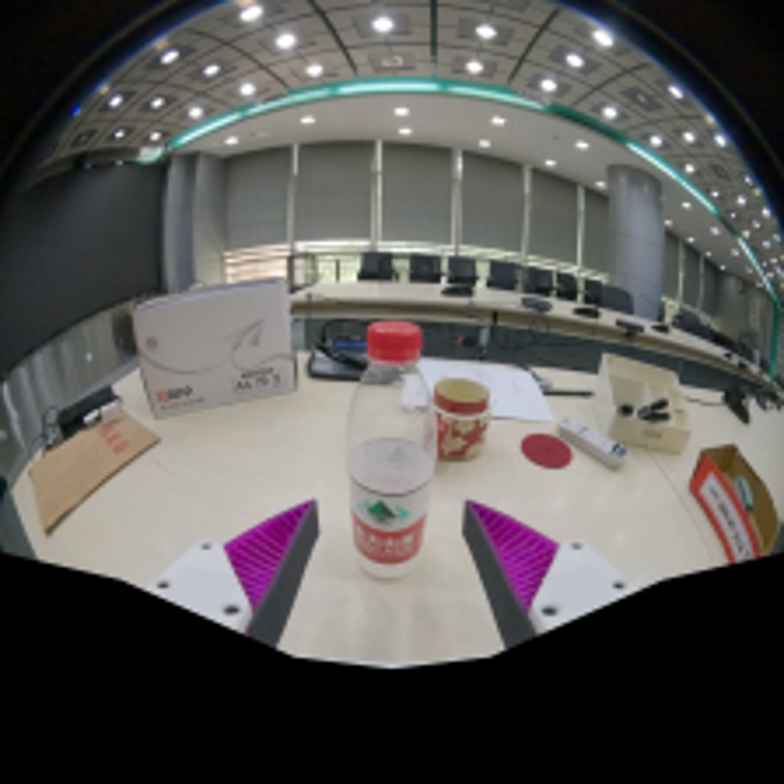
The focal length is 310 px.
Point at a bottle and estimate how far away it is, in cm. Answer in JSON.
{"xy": [393, 442], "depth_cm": 18.2}
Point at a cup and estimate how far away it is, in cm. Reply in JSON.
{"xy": [460, 407], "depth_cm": 38.5}
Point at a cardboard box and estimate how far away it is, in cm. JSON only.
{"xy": [204, 348], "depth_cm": 46.7}
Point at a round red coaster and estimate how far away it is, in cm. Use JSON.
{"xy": [544, 449], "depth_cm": 43.6}
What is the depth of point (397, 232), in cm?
461.4
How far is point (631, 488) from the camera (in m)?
0.337
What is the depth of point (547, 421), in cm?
51.1
